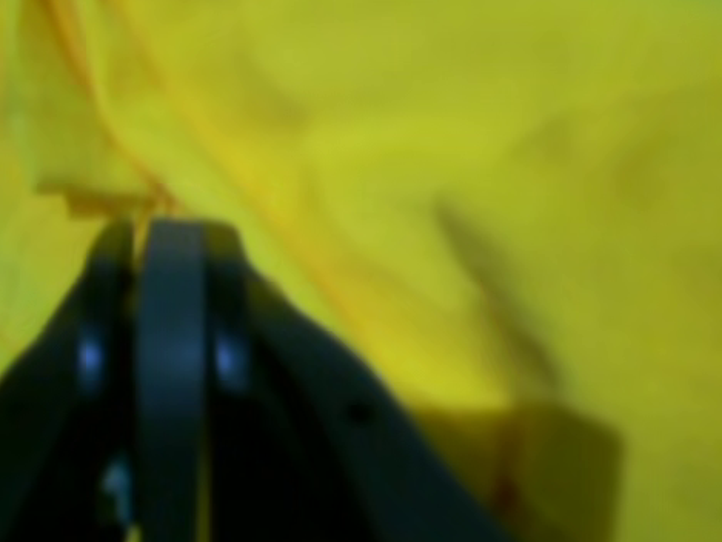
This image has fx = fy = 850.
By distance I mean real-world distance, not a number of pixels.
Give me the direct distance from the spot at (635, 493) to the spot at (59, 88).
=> 12.8 cm
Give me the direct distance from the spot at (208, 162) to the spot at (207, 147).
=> 0.4 cm
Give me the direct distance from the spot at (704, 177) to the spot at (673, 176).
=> 0.4 cm
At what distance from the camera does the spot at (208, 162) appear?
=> 16.1 cm
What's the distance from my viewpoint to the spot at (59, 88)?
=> 16.7 cm
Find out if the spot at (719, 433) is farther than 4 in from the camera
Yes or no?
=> Yes
